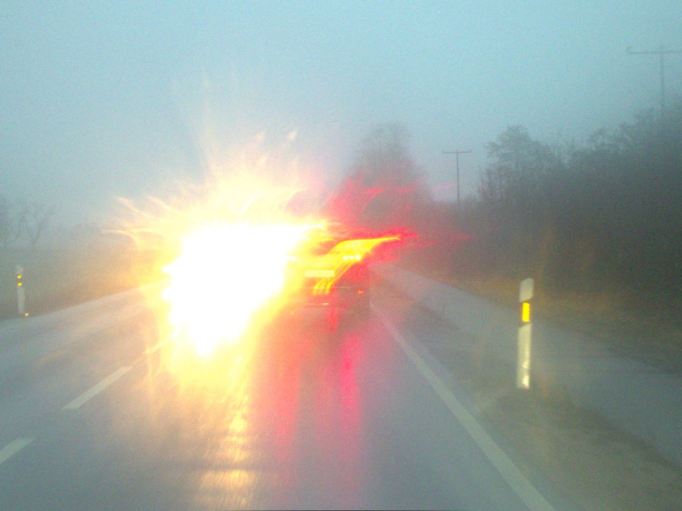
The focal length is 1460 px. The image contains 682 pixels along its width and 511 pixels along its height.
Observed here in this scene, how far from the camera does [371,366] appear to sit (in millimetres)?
24369

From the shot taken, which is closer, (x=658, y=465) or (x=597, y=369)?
(x=658, y=465)

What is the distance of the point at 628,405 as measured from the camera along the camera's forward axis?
14082mm

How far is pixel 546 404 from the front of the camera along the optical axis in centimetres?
1413

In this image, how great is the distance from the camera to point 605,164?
3386cm

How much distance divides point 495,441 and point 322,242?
531 inches

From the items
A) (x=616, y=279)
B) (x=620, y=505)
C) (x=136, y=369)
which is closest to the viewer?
(x=620, y=505)

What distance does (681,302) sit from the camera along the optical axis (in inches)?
1034

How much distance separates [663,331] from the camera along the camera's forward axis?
25.1 m

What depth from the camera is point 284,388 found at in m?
24.3

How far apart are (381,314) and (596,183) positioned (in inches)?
432

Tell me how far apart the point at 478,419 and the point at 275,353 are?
1241cm

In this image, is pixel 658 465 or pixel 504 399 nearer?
pixel 658 465

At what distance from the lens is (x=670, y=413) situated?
542 inches

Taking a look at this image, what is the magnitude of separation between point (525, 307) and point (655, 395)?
6.36 ft

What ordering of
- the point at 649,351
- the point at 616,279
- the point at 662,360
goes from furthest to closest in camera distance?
1. the point at 616,279
2. the point at 649,351
3. the point at 662,360

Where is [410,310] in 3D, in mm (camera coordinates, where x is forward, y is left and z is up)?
(24314, -1150, -904)

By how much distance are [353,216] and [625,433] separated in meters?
12.8

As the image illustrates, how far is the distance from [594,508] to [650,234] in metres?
20.0

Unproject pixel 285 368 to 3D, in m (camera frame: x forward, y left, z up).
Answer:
(24.31, 0.93, -1.87)

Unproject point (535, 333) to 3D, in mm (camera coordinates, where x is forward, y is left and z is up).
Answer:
(14362, -1910, -759)

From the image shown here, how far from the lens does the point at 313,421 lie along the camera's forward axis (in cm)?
2423

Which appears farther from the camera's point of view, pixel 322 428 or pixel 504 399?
pixel 322 428
